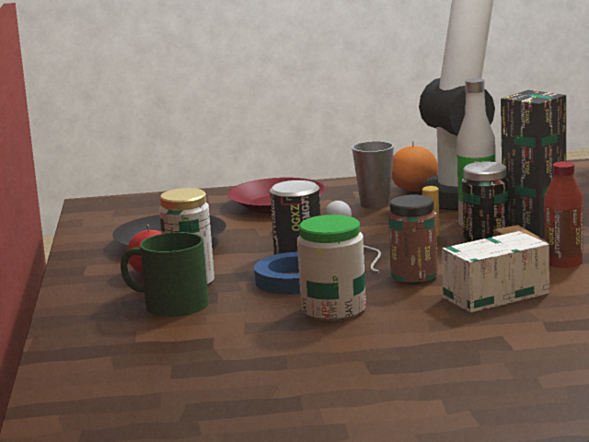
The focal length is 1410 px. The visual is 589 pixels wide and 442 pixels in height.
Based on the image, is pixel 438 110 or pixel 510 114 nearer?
pixel 510 114

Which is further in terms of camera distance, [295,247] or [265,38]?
[265,38]

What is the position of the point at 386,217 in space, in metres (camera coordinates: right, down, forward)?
(0.150, -0.005, 2.296)

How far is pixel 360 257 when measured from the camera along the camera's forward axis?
186.3cm

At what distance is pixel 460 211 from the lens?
2.227 m

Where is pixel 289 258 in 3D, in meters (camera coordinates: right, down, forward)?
(-0.007, 0.055, 2.062)

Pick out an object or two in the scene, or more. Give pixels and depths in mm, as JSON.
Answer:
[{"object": "jar", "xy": [484, 200], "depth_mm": 2112}, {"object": "mug", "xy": [170, 273], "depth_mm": 1903}]

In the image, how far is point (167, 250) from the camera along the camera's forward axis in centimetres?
198.0

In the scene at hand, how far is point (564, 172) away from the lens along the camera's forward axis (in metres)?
1.986

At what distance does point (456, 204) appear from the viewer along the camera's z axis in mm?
2306

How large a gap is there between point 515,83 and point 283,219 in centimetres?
288.0

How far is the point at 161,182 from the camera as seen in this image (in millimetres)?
4457

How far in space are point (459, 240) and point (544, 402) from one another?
1.957 feet

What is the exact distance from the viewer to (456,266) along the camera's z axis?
1.882 meters

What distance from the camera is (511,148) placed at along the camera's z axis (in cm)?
213.8

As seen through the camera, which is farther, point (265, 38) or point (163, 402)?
point (265, 38)

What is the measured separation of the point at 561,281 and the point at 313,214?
0.380 m

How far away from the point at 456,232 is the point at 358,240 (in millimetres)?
386
